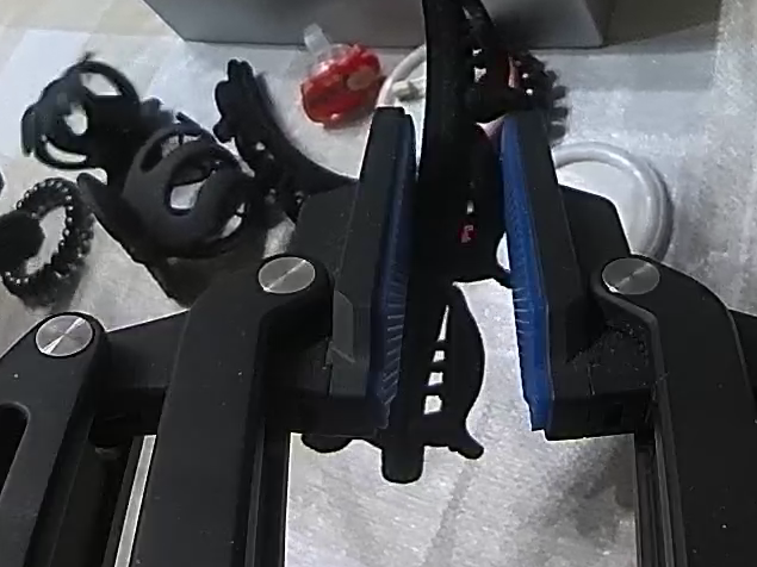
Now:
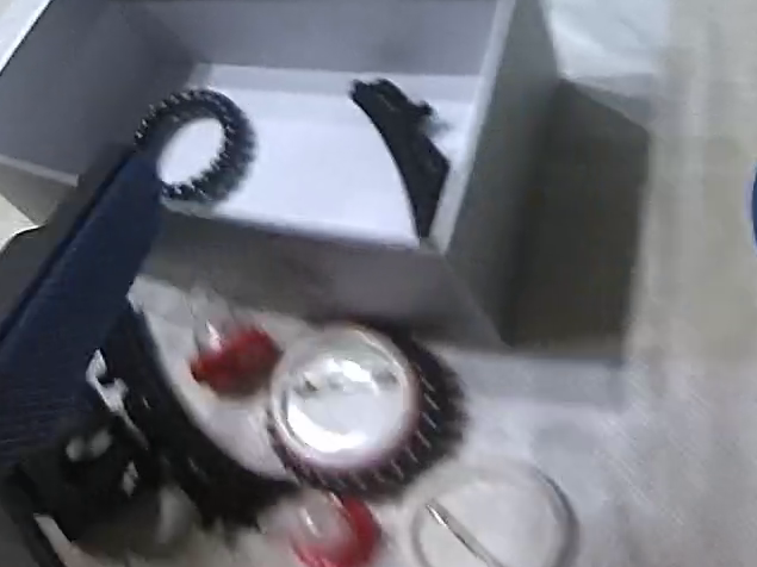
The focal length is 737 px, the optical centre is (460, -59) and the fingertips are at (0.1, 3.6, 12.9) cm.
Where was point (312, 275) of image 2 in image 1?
out of view
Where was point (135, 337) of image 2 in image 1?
[252, 90]
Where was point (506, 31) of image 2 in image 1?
out of view
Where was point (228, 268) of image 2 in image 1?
[339, 15]
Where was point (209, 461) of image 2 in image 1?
[316, 186]
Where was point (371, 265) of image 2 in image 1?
out of view
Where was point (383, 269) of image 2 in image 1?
out of view
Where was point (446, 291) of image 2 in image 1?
out of view
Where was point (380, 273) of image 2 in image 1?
out of view
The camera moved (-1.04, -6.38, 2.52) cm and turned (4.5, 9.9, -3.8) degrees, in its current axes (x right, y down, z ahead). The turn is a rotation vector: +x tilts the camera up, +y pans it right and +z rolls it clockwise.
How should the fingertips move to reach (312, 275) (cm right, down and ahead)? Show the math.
Same point in image 1: out of view, so can't triangulate
Estimated depth ≈ 16.6 cm
Right of the camera ≈ -3.7 cm
Down from the camera ≈ 8.3 cm
From the fingertips = (right, down, depth) - fingertips = (-3.7, 8.3, 16.6) - (0.1, 3.6, 12.9) = (-3.8, 4.7, 3.7) cm
Is that point where the fingertips would close? no
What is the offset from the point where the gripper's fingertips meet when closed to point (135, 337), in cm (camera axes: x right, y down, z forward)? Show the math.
Same point in image 1: (252, 90)
Lens distortion: too large to triangulate
Estimated depth ≈ 19.1 cm
Right of the camera ≈ -10.3 cm
Down from the camera ≈ 12.5 cm
From the fingertips = (right, down, depth) - fingertips = (-10.3, 12.5, 19.1) - (0.1, 3.6, 12.9) = (-10.4, 8.9, 6.2) cm
Is that point where the fingertips would close? no
